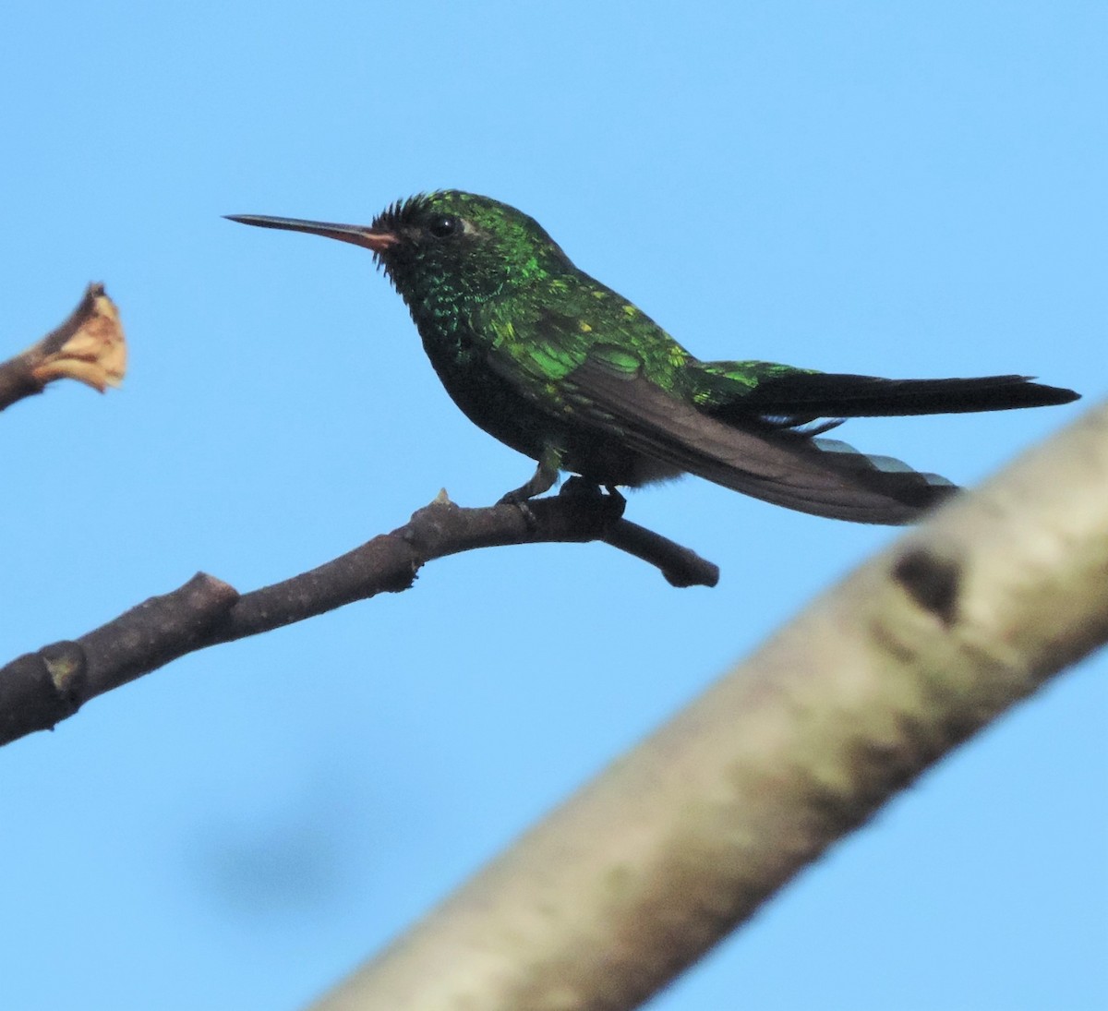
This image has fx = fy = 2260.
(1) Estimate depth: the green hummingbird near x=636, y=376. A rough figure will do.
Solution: 23 centimeters
